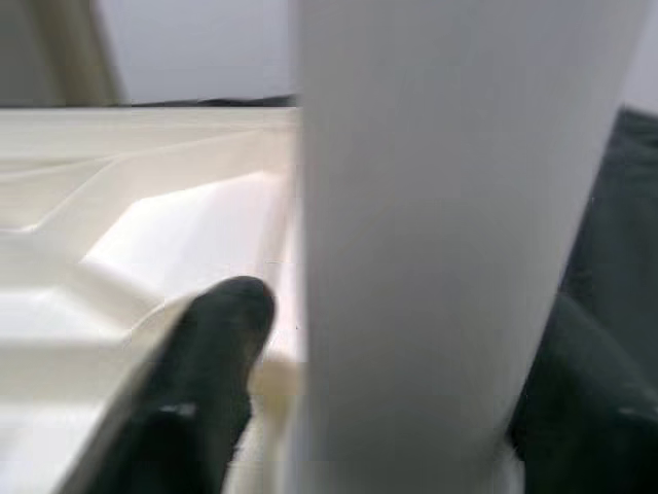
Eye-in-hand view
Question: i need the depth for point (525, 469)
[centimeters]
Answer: 6.3cm

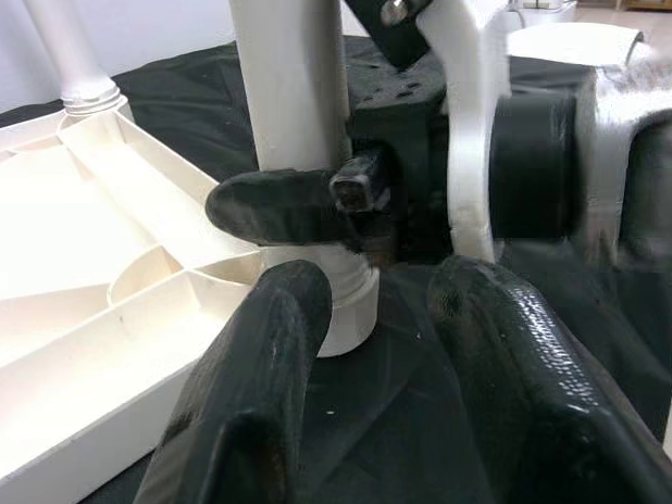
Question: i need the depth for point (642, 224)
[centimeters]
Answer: 10.3cm

